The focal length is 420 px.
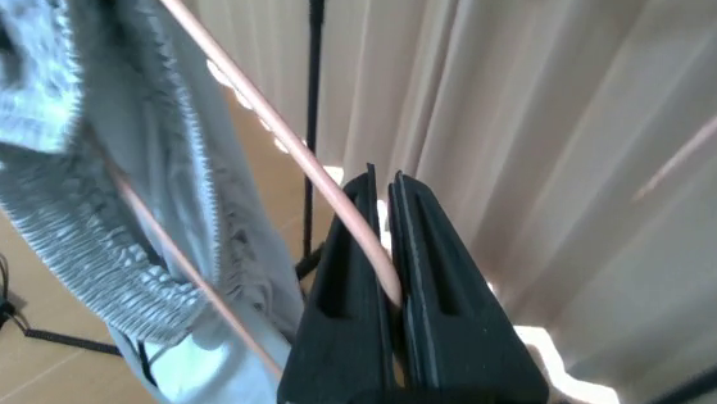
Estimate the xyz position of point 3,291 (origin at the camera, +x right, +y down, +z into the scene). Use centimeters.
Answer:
(-95.3, 24.1, 109.8)

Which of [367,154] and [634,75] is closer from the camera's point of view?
[634,75]

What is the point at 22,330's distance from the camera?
1037mm

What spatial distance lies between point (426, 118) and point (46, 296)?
109.2cm

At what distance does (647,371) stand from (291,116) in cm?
120.2

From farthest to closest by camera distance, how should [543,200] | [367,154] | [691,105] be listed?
[367,154]
[543,200]
[691,105]

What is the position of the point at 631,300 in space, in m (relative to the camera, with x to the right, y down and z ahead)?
(0.570, 0.206, 0.863)

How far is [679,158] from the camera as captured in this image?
0.66 meters

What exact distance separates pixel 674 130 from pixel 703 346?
478mm

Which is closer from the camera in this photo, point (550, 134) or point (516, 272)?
point (550, 134)

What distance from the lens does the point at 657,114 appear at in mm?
648

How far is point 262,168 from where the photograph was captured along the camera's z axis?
140.0cm

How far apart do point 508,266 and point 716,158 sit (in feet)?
1.68

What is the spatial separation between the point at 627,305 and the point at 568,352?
24.1 cm

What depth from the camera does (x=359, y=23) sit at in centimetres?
95.4

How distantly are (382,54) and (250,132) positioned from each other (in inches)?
28.04

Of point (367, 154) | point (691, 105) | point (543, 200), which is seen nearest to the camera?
point (691, 105)

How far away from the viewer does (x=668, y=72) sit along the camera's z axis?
0.61 meters

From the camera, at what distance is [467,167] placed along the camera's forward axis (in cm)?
96.0

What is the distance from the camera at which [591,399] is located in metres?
0.98

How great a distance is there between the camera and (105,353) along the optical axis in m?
1.01

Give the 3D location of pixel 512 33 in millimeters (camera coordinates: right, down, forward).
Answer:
(268, -292, 724)

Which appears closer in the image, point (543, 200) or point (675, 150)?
point (675, 150)
